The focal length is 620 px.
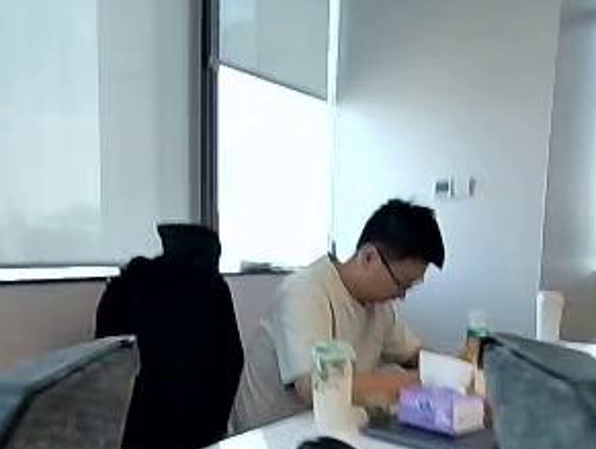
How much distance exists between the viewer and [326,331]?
1.289 m

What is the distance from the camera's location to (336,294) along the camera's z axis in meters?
1.353

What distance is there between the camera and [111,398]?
0.090m

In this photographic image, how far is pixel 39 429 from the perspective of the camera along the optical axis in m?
0.070

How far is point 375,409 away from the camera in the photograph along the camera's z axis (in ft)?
3.614

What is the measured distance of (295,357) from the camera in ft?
4.171
